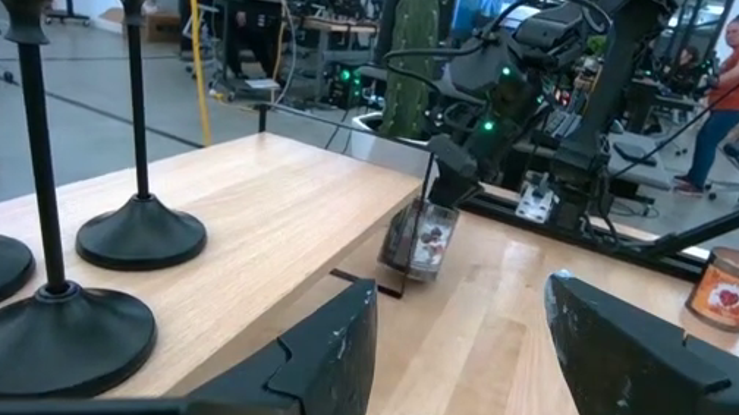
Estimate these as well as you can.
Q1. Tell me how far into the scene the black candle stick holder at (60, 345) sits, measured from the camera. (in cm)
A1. 18.4 centimetres

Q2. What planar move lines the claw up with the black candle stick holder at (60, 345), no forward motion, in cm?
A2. 14.9 centimetres to the left, 5.8 centimetres down

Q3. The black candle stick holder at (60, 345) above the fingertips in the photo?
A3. no

